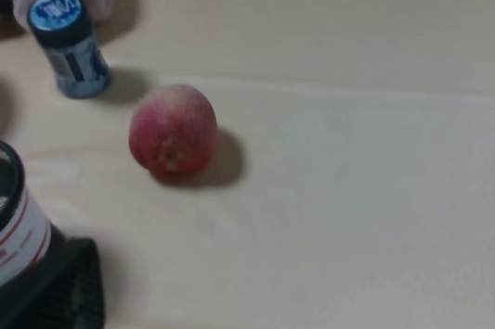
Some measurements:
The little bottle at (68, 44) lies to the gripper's left.
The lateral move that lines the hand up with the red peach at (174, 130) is 9.3 cm left.
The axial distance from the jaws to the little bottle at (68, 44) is 35.9 cm.
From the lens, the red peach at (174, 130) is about 41.4 cm away.
